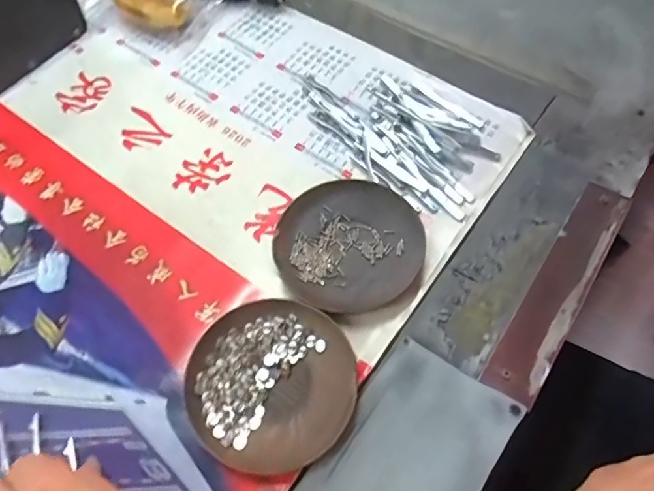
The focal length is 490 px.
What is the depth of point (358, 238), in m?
0.385
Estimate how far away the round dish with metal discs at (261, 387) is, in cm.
34.1
